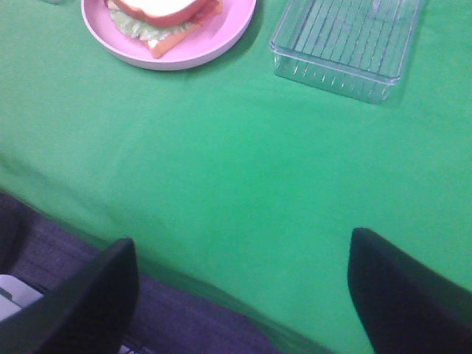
**how much sideways and how much vertical for the gripper to target the white bread slice near column 158, row 12
Measure in cm.**
left: 7.7, up: 8.1

**Let me know the depth of the white bread slice near column 158, row 12. Measure in cm. Number only.**
39.9

